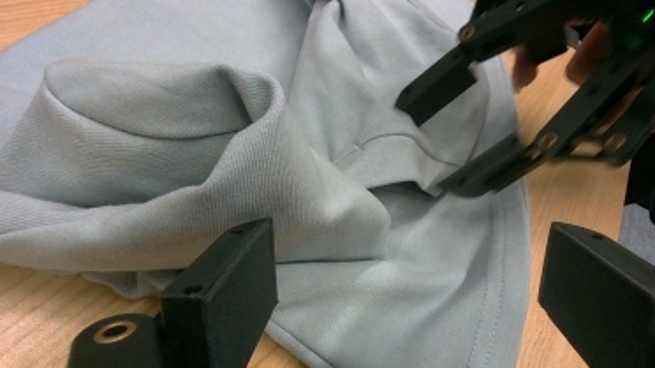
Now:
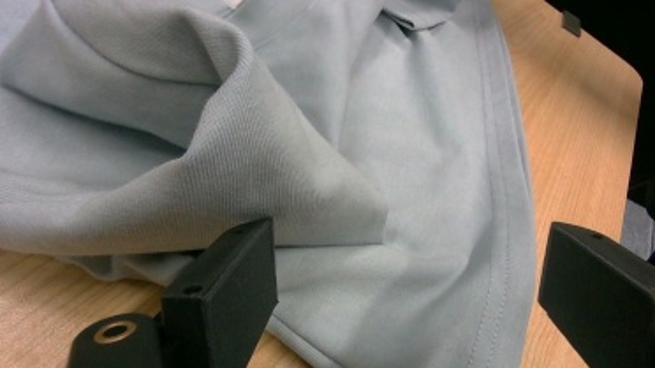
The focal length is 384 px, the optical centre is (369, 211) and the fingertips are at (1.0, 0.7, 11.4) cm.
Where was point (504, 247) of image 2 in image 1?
[500, 261]
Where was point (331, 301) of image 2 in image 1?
[335, 313]
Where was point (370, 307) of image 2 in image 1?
[372, 318]
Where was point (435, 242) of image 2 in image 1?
[434, 256]
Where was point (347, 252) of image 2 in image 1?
[350, 267]
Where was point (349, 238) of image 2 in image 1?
[352, 253]
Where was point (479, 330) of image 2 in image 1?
[475, 340]
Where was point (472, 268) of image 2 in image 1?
[469, 281]
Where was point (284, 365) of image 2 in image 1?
out of view
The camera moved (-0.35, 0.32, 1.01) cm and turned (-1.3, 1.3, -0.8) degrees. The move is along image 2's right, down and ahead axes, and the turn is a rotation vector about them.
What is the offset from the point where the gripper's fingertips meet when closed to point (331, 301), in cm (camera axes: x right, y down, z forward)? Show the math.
Same point in image 1: (335, 313)
Lens distortion: small
Without the rotation = (335, 313) rotated by (1.3, -1.3, 0.8) degrees = (325, 303)
Parallax in x = 325 - 331 = -6 px, too small to triangulate
Estimated depth: about 13.5 cm
Right of the camera = (x - centre x) * depth / focal length = (331 - 369) * 13.5 / 384 = -1.3 cm
Down from the camera = (y - centre y) * depth / focal length = (301 - 211) * 13.5 / 384 = 3.2 cm
From the fingertips = (right, down, depth) - fingertips = (-1.3, 3.2, 13.5) - (1.0, 0.7, 11.4) = (-2.3, 2.5, 2.1) cm
Would closing now pinch that exact spot? no
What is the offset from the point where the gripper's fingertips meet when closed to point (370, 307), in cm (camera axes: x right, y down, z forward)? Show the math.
Same point in image 1: (372, 318)
Lens distortion: small
Without the rotation = (372, 318) rotated by (1.3, -1.3, 0.8) degrees = (362, 309)
Parallax in x = 362 - 370 = -8 px, too small to triangulate
Estimated depth: about 14.1 cm
Right of the camera = (x - centre x) * depth / focal length = (370 - 369) * 14.1 / 384 = 0.0 cm
Down from the camera = (y - centre y) * depth / focal length = (307 - 211) * 14.1 / 384 = 3.5 cm
From the fingertips = (right, down, depth) - fingertips = (0.0, 3.5, 14.1) - (1.0, 0.7, 11.4) = (-1.0, 2.8, 2.7) cm
Would closing now pinch that exact spot? no
